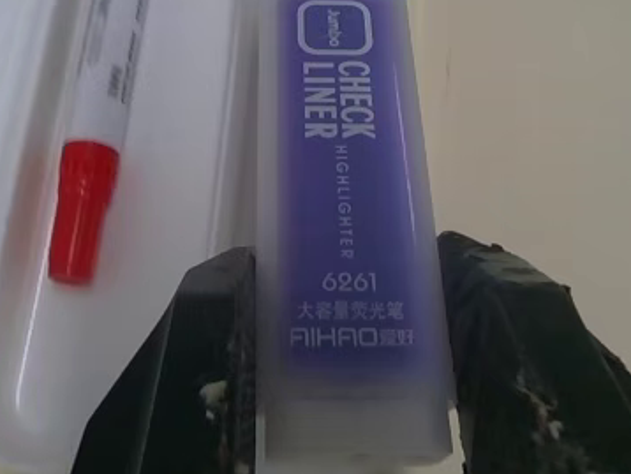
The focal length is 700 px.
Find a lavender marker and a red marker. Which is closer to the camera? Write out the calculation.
Lavender marker: at (344, 184), depth ≈ 9.2 cm
Red marker: at (106, 62), depth ≈ 17.4 cm
Depths: 9.2 < 17.4
Closer to the camera: lavender marker
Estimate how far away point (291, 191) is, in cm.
9.2
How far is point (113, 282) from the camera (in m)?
0.16
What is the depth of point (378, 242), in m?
0.09
